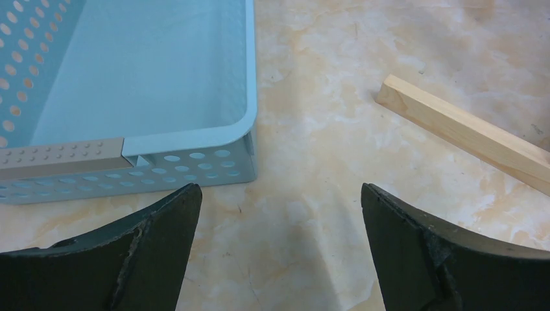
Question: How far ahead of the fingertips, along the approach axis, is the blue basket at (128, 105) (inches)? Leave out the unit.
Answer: 4.6

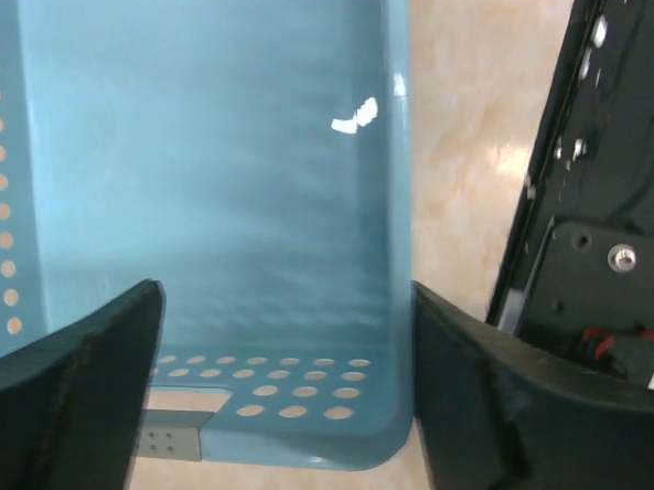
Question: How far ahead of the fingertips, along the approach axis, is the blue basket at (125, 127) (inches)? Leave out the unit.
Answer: 4.7

